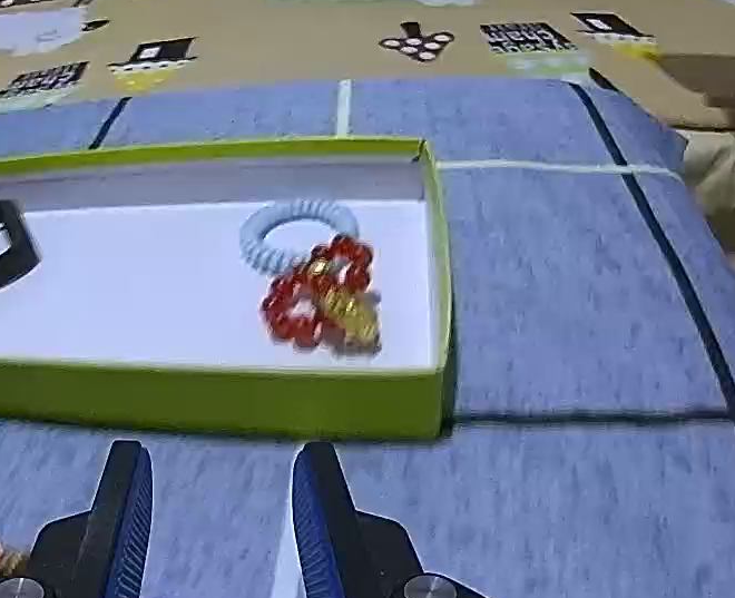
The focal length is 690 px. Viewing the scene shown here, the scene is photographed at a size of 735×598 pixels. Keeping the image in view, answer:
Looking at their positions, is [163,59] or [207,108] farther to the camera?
[163,59]

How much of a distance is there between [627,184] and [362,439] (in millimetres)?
210

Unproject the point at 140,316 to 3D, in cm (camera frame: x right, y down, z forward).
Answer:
(-9.3, 0.7, 27.1)

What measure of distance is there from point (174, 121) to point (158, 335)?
0.201 meters

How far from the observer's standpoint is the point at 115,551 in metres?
0.083

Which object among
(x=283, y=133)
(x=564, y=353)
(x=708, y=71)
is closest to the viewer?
(x=564, y=353)

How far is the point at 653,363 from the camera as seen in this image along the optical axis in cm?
24.4

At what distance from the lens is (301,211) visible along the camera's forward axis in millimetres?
320

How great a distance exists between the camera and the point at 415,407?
8.29 inches

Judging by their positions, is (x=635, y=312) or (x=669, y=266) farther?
(x=669, y=266)

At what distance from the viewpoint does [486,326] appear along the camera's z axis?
26.2 centimetres

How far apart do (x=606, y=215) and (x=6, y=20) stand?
1.023 m

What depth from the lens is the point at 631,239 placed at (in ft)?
0.992

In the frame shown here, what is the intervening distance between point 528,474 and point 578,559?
0.034 meters

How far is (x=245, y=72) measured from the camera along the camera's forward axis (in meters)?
0.664

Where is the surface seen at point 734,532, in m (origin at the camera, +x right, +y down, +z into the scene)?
(0.120, 0.072, 0.187)

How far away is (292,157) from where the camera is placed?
324 mm

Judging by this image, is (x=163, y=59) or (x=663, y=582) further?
(x=163, y=59)

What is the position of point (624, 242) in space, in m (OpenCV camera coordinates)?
(0.120, -0.025, 0.301)

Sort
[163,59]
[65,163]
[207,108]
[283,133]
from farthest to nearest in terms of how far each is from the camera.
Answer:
[163,59]
[207,108]
[283,133]
[65,163]

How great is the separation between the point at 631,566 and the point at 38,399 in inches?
7.95

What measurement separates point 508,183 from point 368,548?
0.905 feet

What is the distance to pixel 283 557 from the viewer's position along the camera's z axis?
18.9 centimetres
